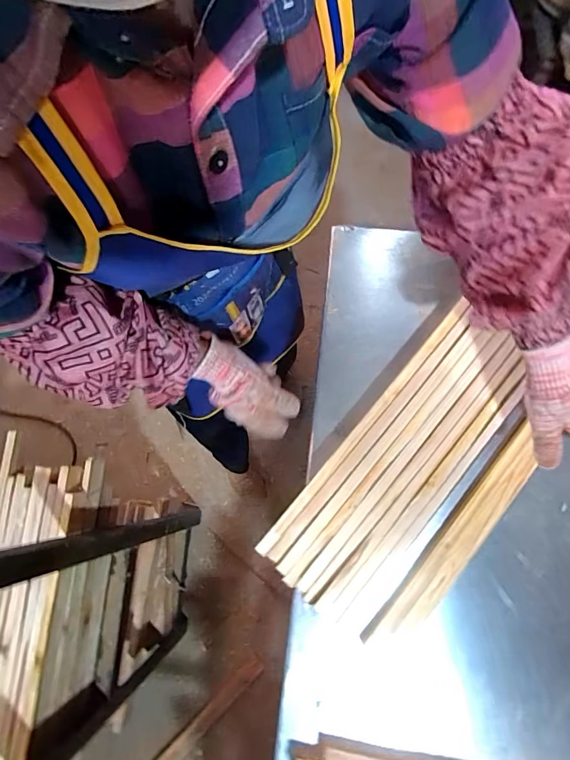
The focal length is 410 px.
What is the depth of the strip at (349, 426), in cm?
51.5
